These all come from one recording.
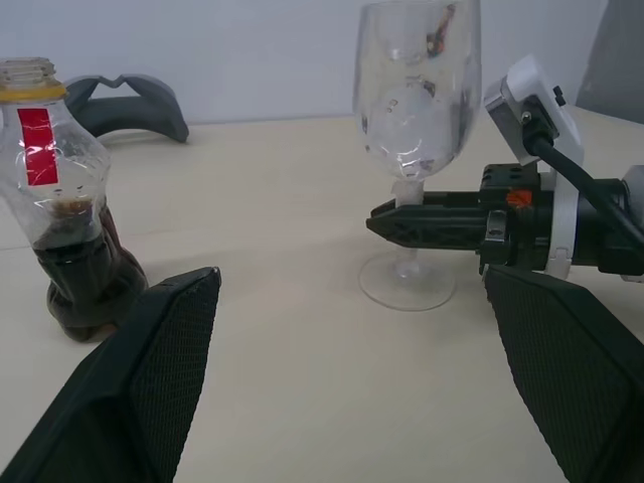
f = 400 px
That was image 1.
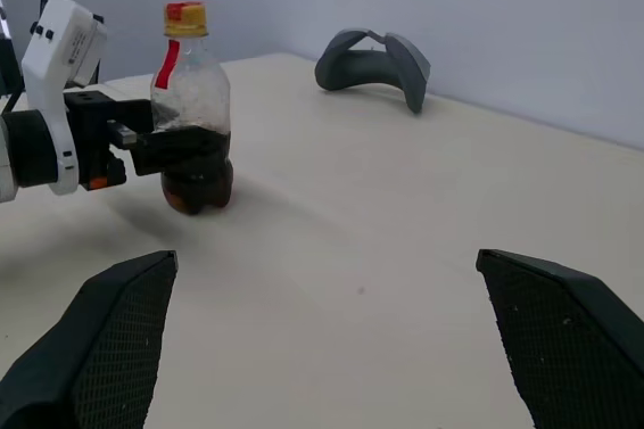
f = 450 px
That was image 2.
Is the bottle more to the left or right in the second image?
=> left
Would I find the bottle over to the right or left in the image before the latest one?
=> left
